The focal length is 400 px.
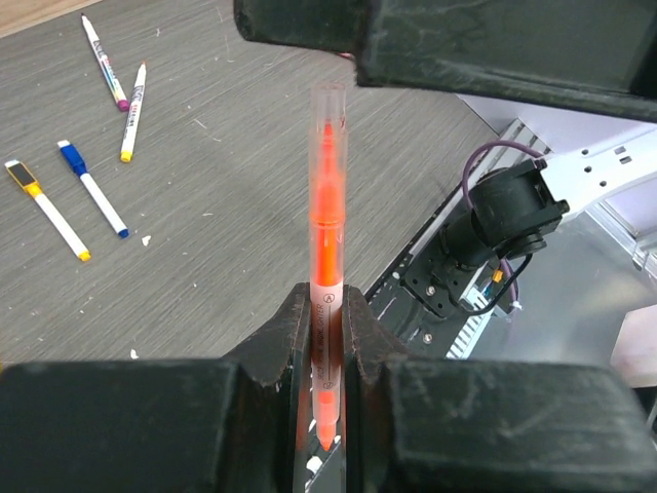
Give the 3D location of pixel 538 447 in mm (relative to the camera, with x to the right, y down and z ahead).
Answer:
(16, 15, 30)

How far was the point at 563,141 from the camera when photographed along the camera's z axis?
0.654 metres

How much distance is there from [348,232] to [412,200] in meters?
0.110

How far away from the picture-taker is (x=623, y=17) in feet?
0.252

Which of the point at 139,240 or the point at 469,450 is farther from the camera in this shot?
the point at 139,240

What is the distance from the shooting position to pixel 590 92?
78 mm

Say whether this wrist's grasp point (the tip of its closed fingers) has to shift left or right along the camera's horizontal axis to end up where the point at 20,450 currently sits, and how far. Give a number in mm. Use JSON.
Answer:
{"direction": "left", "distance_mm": 21}

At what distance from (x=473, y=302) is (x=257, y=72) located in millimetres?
397

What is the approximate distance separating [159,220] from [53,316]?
4.81 inches

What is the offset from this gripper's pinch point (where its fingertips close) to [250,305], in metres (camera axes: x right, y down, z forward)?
(-0.074, 0.039, 0.243)

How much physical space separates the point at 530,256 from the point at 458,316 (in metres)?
0.113

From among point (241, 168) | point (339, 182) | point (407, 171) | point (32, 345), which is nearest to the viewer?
point (339, 182)

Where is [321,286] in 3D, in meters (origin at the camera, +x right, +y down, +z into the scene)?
(-0.002, 0.011, 0.114)

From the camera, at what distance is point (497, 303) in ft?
1.638

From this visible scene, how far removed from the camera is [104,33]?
45.2cm

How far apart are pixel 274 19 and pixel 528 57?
5.3 cm

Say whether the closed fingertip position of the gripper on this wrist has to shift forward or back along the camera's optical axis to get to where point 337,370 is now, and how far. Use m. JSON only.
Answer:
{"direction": "back", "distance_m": 0.022}

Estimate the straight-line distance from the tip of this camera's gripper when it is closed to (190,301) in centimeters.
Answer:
26.0

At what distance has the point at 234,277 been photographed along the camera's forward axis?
398 millimetres

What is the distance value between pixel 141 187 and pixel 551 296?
0.527 metres

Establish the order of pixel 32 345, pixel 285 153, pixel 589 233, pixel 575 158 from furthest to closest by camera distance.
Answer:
1. pixel 589 233
2. pixel 285 153
3. pixel 575 158
4. pixel 32 345

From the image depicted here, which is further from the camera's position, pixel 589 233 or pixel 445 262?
pixel 589 233

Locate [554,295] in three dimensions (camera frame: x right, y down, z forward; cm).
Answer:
(31.0, 6.4, 54.6)

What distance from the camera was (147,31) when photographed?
0.474 meters

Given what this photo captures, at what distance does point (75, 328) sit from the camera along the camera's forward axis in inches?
13.06

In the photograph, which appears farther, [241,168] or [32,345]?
[241,168]

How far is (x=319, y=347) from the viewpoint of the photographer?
12.2 cm
